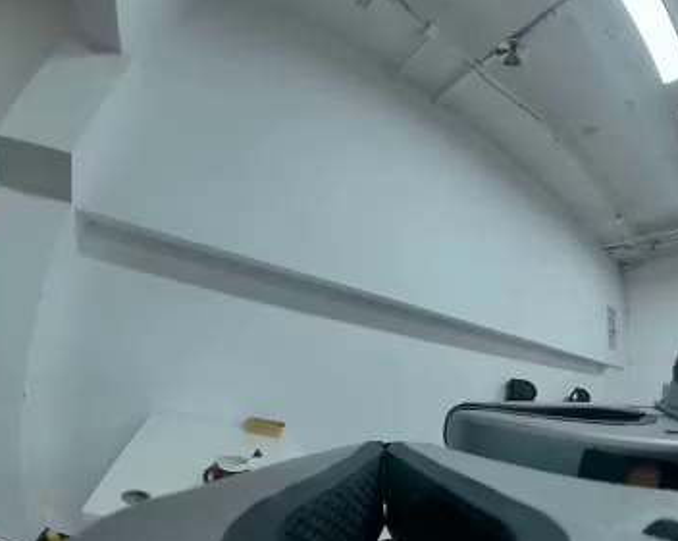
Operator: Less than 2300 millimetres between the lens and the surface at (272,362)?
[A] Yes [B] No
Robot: [A]
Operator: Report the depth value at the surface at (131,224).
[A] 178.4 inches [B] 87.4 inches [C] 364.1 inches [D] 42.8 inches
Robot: [D]
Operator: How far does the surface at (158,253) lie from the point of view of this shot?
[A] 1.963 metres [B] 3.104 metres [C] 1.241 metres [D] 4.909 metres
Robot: [C]
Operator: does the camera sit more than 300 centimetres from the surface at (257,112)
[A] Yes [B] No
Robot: [B]
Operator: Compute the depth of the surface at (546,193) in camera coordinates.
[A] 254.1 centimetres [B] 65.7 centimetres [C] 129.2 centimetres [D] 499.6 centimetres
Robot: [A]
